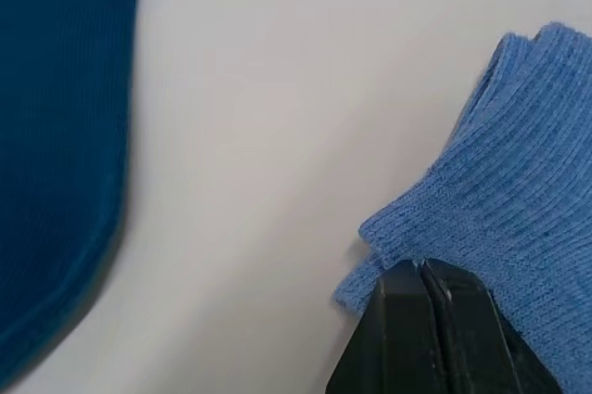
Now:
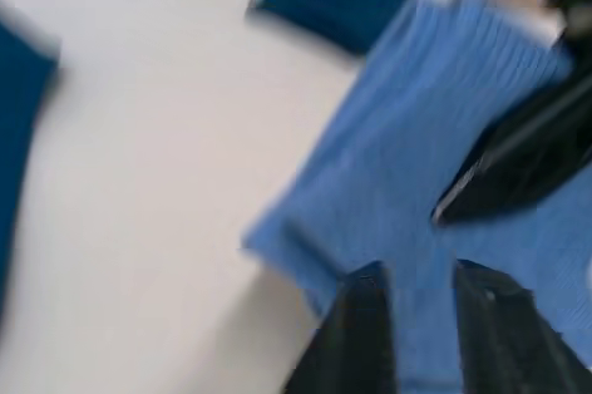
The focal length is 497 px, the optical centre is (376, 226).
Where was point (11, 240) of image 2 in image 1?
[133, 50]
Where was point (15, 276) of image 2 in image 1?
[142, 91]
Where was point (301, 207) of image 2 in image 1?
moved
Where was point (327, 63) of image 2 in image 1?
out of view
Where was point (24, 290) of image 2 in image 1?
[154, 107]
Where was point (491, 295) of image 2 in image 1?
on the gripper
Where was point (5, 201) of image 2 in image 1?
[122, 3]
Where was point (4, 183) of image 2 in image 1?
out of view
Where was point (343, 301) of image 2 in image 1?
on the gripper
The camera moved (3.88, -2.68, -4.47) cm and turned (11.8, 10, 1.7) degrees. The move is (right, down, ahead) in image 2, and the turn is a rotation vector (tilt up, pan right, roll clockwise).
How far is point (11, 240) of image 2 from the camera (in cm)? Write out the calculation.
Same point in image 1: (133, 50)
Lens distortion: too large to triangulate
Depth by eye ≈ 19.0 cm
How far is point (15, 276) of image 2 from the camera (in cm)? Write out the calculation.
Same point in image 1: (142, 91)
Lens distortion: too large to triangulate
Depth by eye ≈ 18.0 cm
